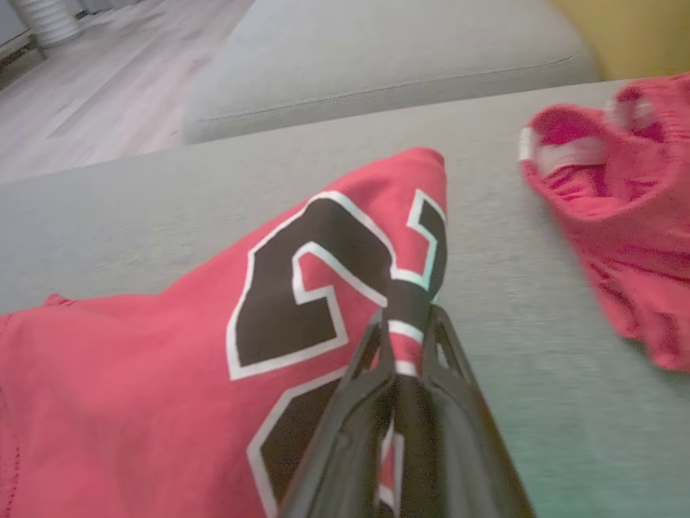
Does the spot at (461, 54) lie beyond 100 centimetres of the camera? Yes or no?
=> No.
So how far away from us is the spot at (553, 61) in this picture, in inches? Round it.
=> Around 18 inches.
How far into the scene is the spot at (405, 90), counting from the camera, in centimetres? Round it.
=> About 48 centimetres.
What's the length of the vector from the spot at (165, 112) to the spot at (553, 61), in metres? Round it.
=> Just about 1.43 metres.
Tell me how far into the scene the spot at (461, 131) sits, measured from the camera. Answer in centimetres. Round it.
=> It's roughly 29 centimetres from the lens.
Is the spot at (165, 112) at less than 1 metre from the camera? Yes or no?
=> No.
